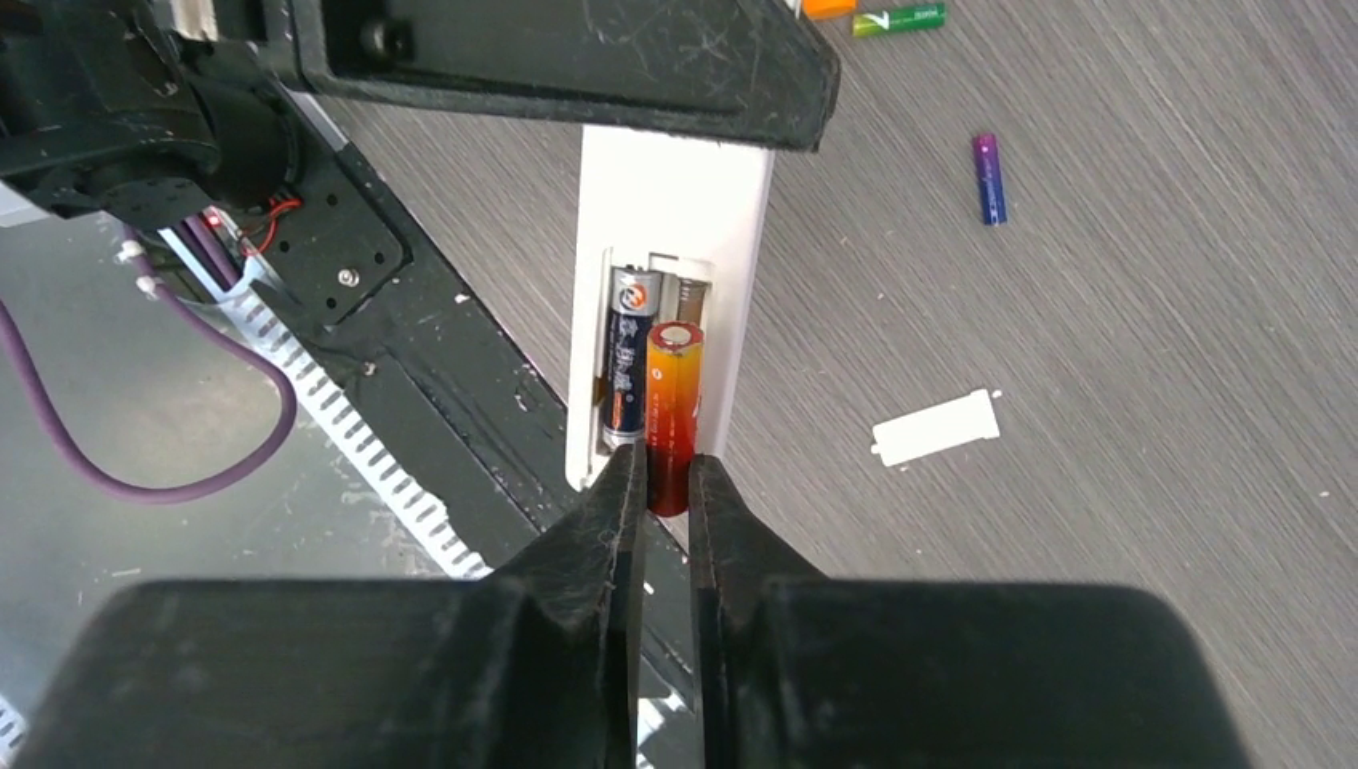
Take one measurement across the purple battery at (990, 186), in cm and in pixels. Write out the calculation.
True size ≈ 4.3 cm
Edges: (983, 133), (995, 224)
Size in the image = √((995 − 983)² + (224 − 133)²) = 92 px
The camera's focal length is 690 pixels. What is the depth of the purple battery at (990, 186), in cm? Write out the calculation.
Depth = focal length × true size ÷ size in the image = 690 × 4.3 ÷ 92 = 32.2 cm
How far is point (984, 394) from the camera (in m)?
0.363
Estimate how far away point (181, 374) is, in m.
0.416
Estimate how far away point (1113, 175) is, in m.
0.334
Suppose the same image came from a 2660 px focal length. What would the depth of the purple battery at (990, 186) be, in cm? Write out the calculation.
Depth = focal length × true size ÷ size in the image = 2660 × 4.3 ÷ 92 = 124.3 cm
